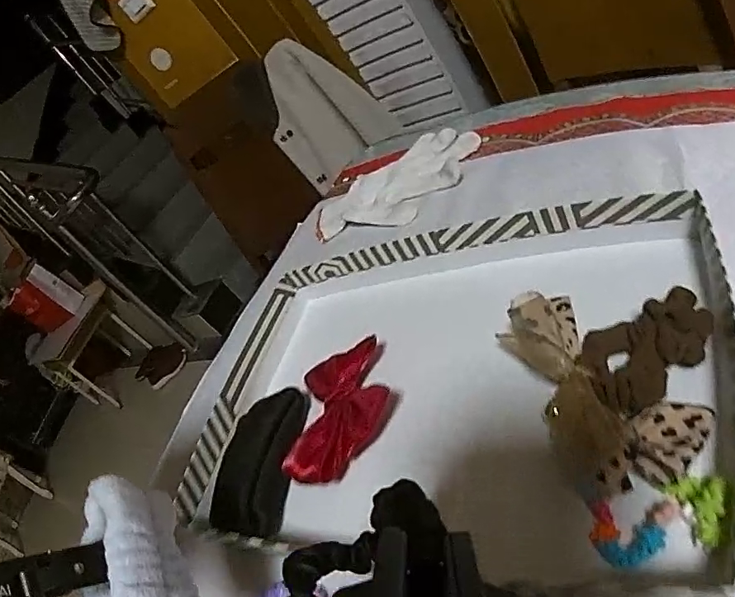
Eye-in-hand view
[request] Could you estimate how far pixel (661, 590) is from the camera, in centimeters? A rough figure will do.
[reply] 13
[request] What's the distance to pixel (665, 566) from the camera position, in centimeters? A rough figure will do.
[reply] 16
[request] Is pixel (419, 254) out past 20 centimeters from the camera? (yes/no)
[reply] yes
